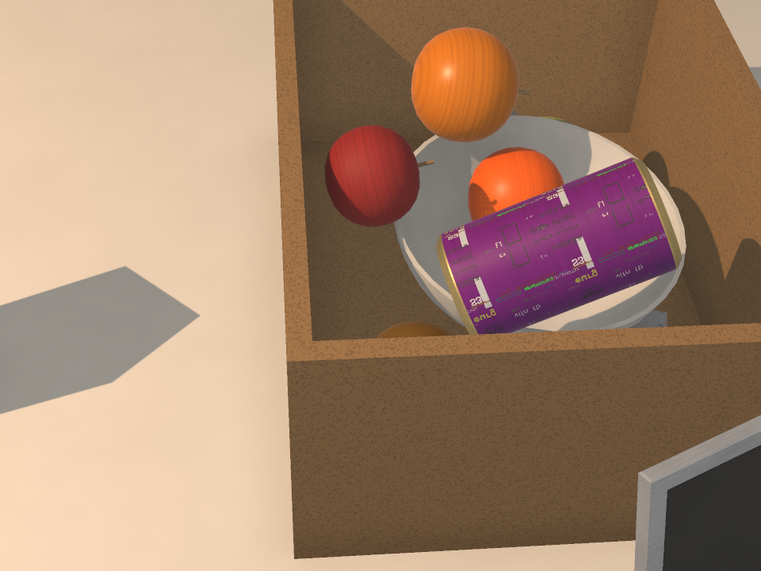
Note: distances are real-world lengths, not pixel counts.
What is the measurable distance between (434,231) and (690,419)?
0.793 feet

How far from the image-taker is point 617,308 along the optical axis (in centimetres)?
79.1

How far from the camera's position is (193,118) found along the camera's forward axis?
39.46 inches

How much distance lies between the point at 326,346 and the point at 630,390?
6.25 inches

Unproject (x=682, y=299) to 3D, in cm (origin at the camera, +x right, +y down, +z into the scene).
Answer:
(21.3, 1.0, 86.4)

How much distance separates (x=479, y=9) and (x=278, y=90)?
0.23 m

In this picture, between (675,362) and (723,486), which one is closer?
(723,486)

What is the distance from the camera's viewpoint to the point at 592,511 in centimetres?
69.6

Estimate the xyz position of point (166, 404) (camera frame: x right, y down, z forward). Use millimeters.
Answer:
(-138, 76, 785)

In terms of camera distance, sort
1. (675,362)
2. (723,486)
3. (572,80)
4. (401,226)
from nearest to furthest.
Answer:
(723,486) → (675,362) → (401,226) → (572,80)

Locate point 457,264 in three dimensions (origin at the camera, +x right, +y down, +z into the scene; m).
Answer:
(0.042, -0.011, 0.659)

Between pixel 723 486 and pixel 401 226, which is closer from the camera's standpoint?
pixel 723 486

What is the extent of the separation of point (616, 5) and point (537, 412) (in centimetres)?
40.8

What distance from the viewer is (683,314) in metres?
0.85

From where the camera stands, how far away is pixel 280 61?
2.516 ft

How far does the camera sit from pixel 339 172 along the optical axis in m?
0.72

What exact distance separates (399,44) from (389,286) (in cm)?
19.2

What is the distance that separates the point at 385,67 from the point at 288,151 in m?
0.26

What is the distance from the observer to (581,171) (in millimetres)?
841

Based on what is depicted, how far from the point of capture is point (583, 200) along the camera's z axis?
2.136ft

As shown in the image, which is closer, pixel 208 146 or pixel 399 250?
pixel 399 250

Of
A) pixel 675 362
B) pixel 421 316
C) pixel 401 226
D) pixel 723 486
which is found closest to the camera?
pixel 723 486

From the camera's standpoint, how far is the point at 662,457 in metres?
0.67
